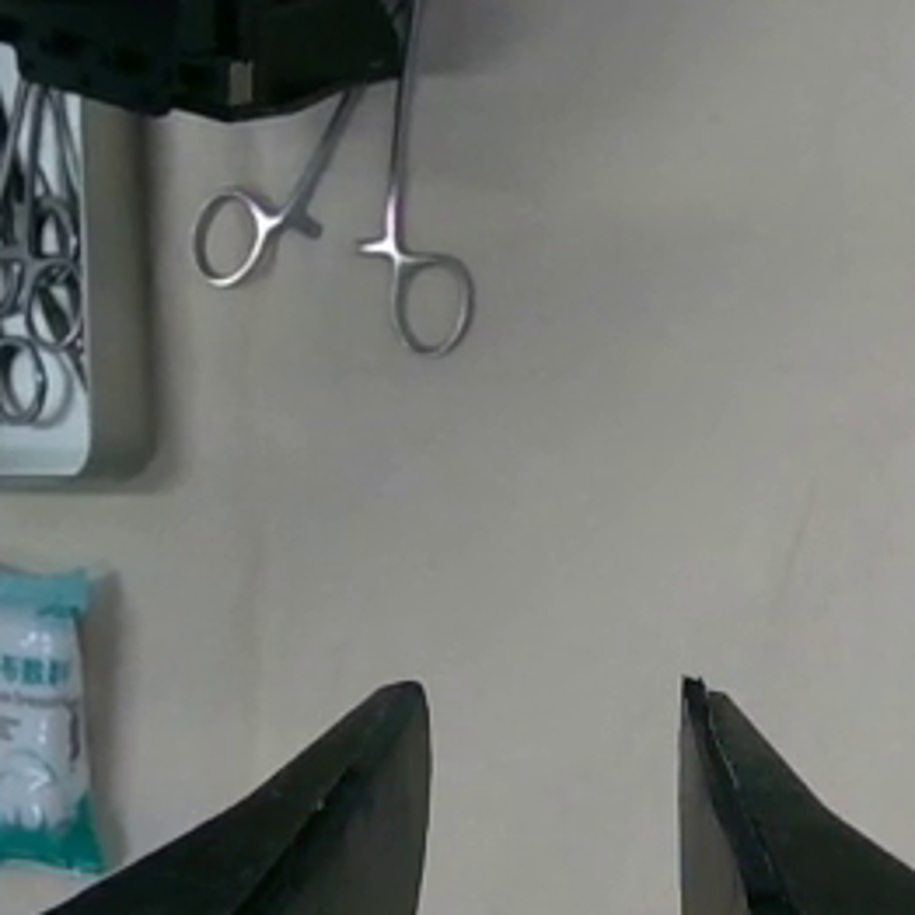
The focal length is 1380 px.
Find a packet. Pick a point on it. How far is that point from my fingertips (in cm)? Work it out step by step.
Where the fingertips would meet: at (548, 722), depth ≈ 14.9 cm
Packet: at (5, 700), depth ≈ 42.4 cm
Ahead = object depth - fingertip depth = 42.4 - 14.9 = 27.5 cm
Right of the fingertips ≈ -17.9 cm
Down from the fingertips ≈ 2.8 cm
Straight-line distance = √(ahead² + right² + down²) = √(27.5² + (-17.9)² + 2.8²) = 32.9 cm
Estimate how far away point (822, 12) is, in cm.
35.0
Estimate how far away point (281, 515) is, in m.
0.412
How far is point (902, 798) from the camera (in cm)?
36.2
